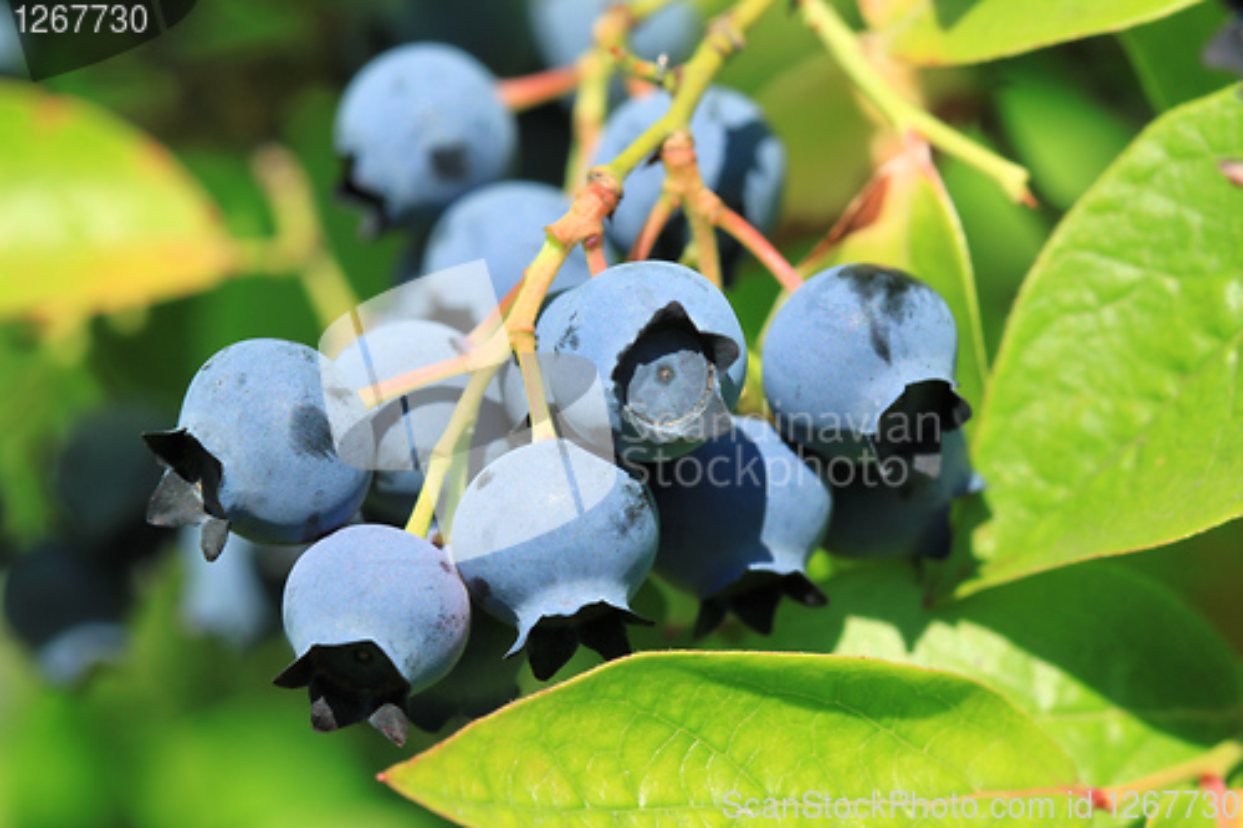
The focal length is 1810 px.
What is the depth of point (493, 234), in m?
0.153
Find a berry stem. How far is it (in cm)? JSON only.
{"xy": [448, 451], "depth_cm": 12.5}
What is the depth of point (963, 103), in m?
0.176
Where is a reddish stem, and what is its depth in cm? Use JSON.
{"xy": [759, 247], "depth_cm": 13.8}
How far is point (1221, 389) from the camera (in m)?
0.133
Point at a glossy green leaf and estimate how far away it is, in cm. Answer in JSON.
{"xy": [729, 742], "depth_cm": 12.6}
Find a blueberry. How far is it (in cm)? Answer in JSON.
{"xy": [555, 550], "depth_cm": 11.7}
